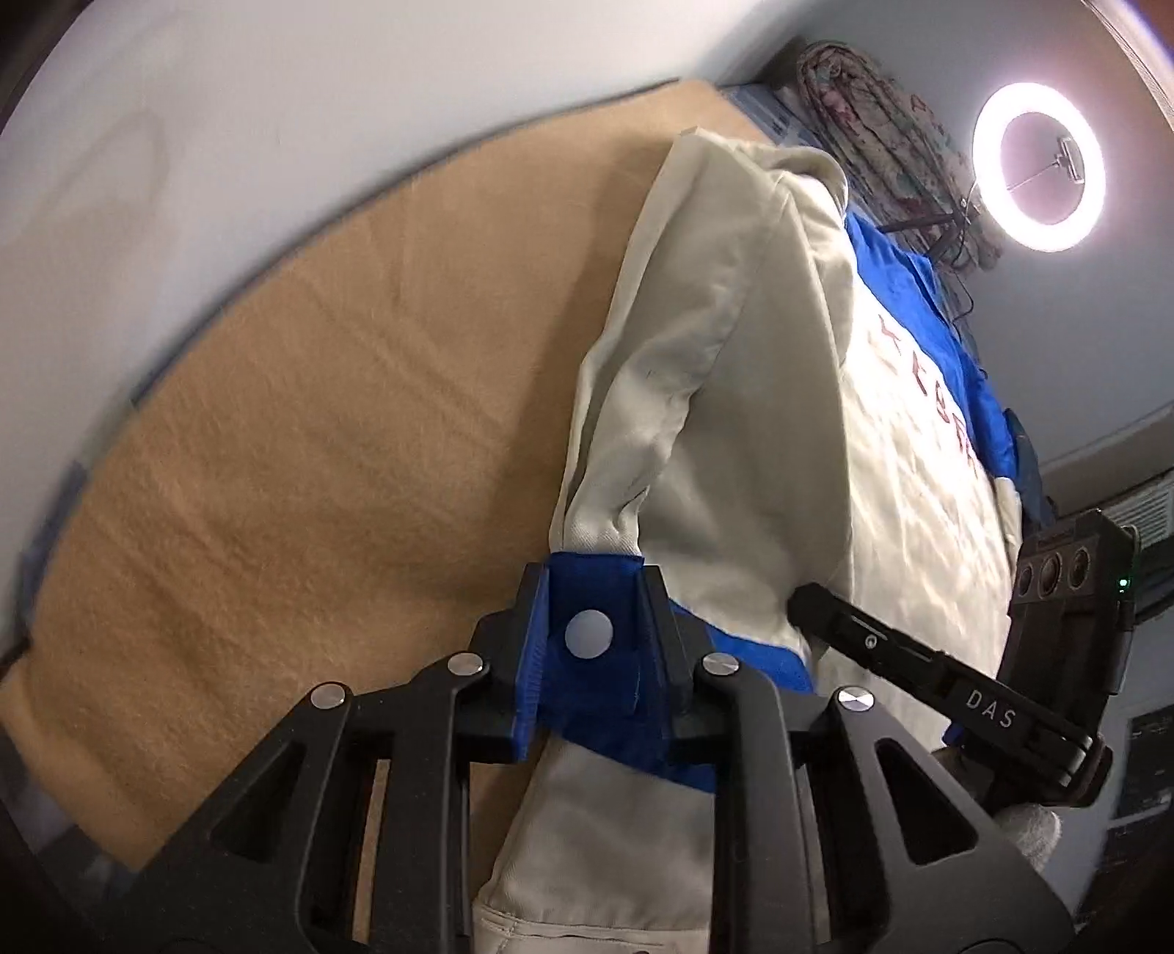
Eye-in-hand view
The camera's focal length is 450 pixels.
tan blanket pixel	(x=309, y=456)
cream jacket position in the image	(x=742, y=412)
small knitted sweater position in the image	not found
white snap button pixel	(x=589, y=633)
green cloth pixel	not visible
